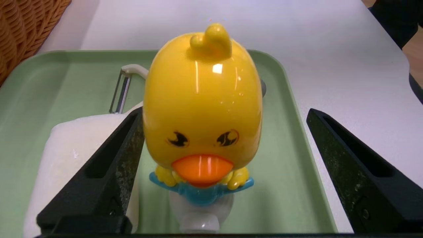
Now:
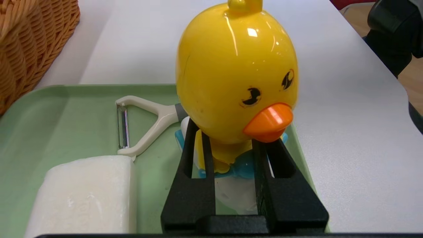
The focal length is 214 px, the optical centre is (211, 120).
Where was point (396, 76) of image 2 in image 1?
[401, 47]
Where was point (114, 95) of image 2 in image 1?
[116, 61]
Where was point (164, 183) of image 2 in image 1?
hidden
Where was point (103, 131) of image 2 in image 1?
[105, 95]
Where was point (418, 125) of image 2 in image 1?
[418, 95]
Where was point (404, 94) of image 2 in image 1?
[406, 65]
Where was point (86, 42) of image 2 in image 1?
[85, 9]
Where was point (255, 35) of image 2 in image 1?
moved
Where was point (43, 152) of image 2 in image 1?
[48, 114]
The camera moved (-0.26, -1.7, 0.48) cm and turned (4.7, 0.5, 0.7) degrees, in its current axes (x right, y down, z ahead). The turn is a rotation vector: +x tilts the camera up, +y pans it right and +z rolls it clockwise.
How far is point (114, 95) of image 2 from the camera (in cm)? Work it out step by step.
Match in image 1: (116, 61)
Lens distortion: small
With the camera's turn undone = (116, 61) rotated by (-4.7, -0.5, -0.7) degrees = (115, 80)
Parallax in y = 80 - 95 = -15 px
Pixels from centre = 80 - 120 = -40 px
Depth = (focal length · move down - pixels from centre · move ahead) / parallax = (214 · (-1.7) - (-40) · 0.48) / (-15) = (-363.8 - (-19.2)) / (-15) = -344.6 / (-15) = 23.0 cm
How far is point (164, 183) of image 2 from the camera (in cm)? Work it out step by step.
Match in image 1: hidden, so can't triangulate
Depth by eye ≈ 17.4 cm
